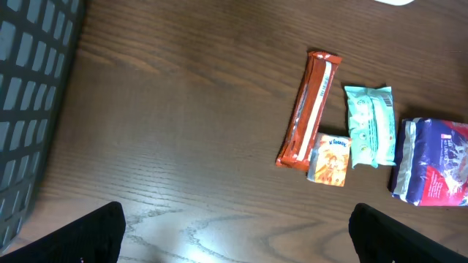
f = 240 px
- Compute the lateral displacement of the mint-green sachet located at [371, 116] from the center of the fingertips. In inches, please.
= 7.7 to the right
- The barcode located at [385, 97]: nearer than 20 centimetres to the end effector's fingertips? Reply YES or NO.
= NO
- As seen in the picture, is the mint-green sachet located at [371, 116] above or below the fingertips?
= above
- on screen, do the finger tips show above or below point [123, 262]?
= above
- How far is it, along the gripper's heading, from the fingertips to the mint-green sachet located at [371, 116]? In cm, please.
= 24.7
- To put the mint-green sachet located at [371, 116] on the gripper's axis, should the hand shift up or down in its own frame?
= down
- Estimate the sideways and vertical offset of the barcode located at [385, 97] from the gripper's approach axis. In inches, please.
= 8.5 to the right, 1.3 down
